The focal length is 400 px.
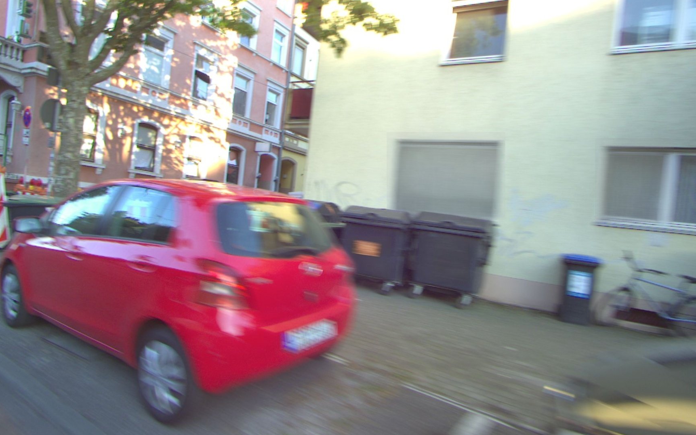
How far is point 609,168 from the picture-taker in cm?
676

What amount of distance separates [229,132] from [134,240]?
65.4ft

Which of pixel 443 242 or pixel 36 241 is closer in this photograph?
pixel 36 241

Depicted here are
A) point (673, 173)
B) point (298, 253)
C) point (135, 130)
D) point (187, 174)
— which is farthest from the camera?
point (187, 174)

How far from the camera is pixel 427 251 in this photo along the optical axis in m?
6.68

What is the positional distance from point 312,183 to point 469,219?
13.3ft

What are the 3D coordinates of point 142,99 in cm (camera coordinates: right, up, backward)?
(-893, 497, -1780)

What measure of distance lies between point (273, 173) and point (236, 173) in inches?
116

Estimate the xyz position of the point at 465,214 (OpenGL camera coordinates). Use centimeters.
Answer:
(228, 5, -762)

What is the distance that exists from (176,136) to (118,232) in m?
17.9

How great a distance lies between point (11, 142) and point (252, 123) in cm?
1095

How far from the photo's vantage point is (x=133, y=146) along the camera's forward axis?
17.7 m

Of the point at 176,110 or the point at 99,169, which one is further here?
the point at 176,110

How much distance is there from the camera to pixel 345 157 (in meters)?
8.97

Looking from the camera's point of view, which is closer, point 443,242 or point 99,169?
point 443,242

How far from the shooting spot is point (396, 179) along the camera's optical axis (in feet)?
27.4

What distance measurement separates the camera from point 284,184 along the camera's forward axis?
89.7ft

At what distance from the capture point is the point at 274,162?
997 inches

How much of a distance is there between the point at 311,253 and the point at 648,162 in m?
6.50

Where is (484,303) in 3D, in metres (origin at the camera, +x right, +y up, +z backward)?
(2.46, -1.49, -7.08)

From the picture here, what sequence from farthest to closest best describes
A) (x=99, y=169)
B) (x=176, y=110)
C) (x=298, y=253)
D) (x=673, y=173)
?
(x=176, y=110) > (x=99, y=169) > (x=673, y=173) > (x=298, y=253)

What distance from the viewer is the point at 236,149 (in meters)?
22.7

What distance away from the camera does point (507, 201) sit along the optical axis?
7.24 meters
